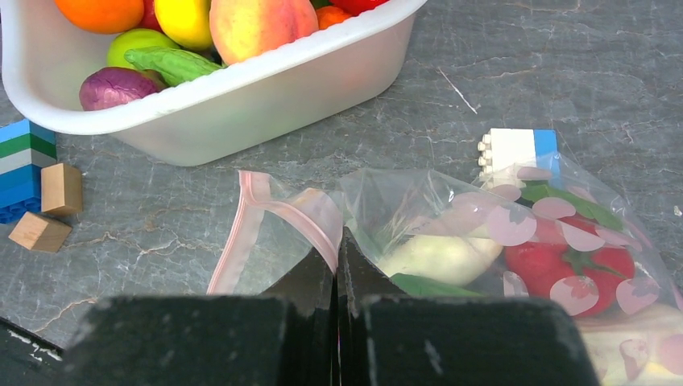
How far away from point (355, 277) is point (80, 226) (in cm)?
39.3

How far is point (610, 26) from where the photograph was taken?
0.38 meters

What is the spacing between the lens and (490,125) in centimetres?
35.8

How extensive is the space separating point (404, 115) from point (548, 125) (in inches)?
5.70

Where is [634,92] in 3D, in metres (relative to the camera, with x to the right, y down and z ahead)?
(0.302, -0.105, 0.354)

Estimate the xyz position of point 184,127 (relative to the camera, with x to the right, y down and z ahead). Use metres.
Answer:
(-0.121, -0.052, 0.270)

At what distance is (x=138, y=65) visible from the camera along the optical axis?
1.029 ft

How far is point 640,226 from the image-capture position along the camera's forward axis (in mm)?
303

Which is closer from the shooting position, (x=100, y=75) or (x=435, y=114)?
(x=100, y=75)

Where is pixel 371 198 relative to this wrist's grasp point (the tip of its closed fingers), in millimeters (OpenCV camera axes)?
(32, -13, 181)

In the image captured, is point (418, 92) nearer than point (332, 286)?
No

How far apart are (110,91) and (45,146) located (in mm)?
202

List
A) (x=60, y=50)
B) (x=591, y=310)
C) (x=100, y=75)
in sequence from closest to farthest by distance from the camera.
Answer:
(x=591, y=310), (x=100, y=75), (x=60, y=50)

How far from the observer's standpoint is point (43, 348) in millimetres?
332

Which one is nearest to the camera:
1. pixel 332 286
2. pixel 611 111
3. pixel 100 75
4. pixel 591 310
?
pixel 332 286

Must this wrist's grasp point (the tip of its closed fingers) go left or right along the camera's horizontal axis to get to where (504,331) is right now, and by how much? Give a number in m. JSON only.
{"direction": "right", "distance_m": 0.016}

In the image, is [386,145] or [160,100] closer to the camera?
[160,100]

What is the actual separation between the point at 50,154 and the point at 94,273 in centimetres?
14.9

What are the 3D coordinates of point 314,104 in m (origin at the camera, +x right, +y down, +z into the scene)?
(-0.023, -0.082, 0.318)

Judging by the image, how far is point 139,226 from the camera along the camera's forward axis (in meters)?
0.36

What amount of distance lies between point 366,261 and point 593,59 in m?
0.41

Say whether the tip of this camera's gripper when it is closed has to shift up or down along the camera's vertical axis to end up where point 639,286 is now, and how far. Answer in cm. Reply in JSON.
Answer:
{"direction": "down", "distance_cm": 4.0}

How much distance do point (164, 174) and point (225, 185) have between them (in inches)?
2.81

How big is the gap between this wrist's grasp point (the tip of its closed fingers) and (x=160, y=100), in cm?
15.6

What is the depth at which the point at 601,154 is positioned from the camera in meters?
0.34

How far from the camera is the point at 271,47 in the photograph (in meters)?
0.24

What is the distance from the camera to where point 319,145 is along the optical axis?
1.208 ft
